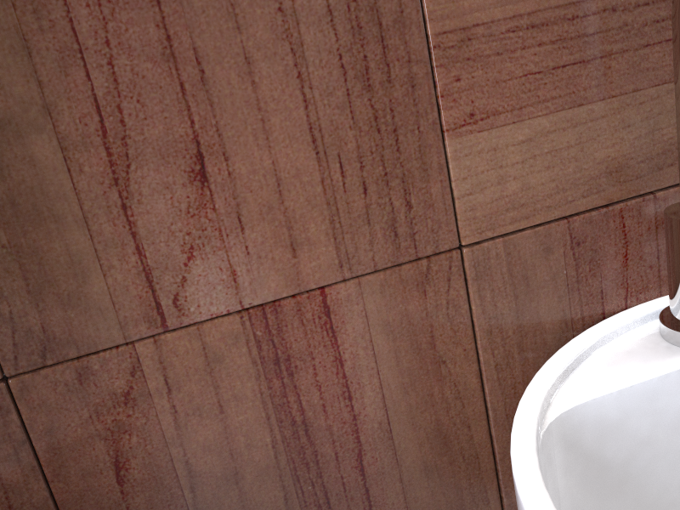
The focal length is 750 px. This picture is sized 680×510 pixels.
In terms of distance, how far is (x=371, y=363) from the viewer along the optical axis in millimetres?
543

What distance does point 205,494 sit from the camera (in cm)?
54

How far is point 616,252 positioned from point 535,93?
141 millimetres

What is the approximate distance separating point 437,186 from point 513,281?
0.10m

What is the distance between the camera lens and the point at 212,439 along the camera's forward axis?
0.53m

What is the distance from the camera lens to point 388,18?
1.57ft

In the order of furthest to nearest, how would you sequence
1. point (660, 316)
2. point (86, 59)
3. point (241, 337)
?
1. point (660, 316)
2. point (241, 337)
3. point (86, 59)

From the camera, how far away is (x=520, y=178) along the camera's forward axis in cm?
53

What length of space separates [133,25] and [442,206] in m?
0.23

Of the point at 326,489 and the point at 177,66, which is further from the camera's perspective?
the point at 326,489

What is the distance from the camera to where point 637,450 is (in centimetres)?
52

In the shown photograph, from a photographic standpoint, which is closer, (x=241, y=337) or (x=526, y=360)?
(x=241, y=337)

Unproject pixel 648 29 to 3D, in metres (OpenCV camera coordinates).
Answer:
(0.22, -0.16, 0.52)

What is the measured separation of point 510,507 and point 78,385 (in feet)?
1.15

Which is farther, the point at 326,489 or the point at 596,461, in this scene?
the point at 326,489

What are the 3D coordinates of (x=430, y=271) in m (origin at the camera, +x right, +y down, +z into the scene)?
(0.06, 0.01, 0.53)

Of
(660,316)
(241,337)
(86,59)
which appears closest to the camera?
(86,59)

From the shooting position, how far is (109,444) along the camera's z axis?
51 centimetres

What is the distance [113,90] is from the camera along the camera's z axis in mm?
449

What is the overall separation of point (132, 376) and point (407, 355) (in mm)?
193

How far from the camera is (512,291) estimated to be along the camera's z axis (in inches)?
21.8

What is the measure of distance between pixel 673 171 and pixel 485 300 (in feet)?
0.56

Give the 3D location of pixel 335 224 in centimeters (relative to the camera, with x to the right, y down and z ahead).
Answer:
(0, -2, 51)
